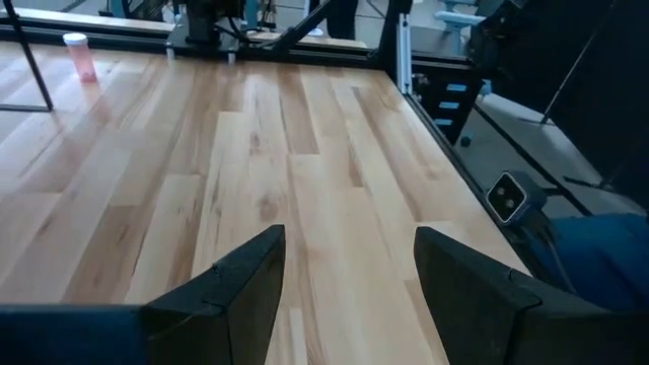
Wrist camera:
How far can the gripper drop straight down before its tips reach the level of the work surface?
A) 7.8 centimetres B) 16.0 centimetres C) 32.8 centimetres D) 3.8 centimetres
B)
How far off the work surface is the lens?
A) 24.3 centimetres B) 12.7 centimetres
A)
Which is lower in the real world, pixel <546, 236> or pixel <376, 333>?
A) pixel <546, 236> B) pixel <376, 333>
B)
